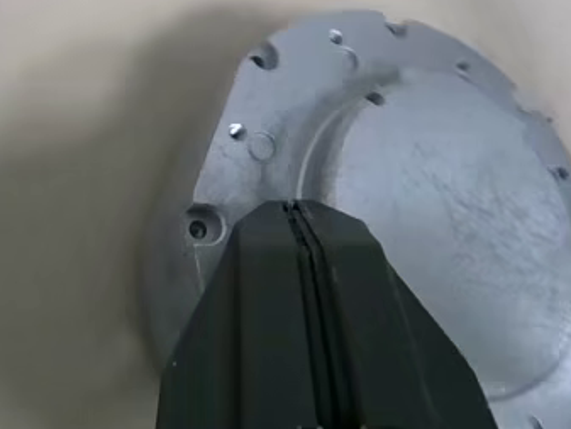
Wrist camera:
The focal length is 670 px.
Compare the depth of pixel (285, 370) and pixel (44, 68). Which is farther? Answer: pixel (44, 68)
What's the straight distance from pixel (204, 319) over to the lid at (437, 216) (centimetres)? Answer: 6.4 centimeters
how far away is pixel (473, 375) from pixel (285, 370)
[centimetres] Answer: 1.9 centimeters
